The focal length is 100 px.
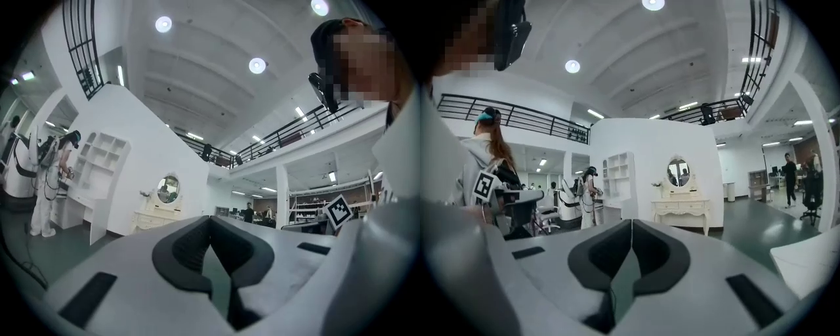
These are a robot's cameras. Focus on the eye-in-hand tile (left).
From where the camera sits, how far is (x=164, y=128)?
7.558 ft

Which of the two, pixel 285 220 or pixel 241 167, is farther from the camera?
pixel 241 167

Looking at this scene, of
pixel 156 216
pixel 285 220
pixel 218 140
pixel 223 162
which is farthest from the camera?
pixel 218 140

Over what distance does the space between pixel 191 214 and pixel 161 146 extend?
1706 millimetres

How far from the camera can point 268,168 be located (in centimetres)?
303.2

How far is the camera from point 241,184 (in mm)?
5911

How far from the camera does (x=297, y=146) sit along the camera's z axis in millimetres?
2123

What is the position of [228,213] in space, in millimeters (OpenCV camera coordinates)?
(1073, 2640, 5551)

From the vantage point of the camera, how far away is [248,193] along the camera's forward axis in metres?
6.752

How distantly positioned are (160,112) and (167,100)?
1299 millimetres

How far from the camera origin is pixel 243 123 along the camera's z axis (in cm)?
556.7

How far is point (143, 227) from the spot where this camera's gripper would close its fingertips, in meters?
1.758

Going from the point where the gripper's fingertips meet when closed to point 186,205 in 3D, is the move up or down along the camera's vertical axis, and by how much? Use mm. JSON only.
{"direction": "down", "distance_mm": 766}

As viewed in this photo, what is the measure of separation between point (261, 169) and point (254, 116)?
11.464ft

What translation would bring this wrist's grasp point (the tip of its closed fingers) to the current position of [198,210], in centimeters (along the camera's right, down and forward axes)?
(-27.1, 91.0, 206.5)

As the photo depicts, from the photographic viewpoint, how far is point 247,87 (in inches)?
155.55

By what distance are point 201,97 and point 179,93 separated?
126.1 centimetres

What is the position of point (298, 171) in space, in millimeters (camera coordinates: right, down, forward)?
(3528, 122, 3201)

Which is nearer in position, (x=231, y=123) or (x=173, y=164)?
(x=173, y=164)

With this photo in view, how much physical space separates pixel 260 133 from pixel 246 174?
15.444ft

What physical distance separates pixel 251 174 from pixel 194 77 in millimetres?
5352

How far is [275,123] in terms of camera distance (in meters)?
5.672

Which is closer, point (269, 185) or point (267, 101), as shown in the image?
point (267, 101)

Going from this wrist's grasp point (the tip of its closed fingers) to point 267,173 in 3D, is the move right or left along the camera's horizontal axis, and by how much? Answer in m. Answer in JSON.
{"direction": "right", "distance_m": 2.271}

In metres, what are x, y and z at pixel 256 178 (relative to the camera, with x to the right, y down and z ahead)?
(2.360, 0.517, 4.703)

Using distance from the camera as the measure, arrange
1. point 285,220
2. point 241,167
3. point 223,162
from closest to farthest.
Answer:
point 285,220 → point 241,167 → point 223,162

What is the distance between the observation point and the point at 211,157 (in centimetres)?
501.5
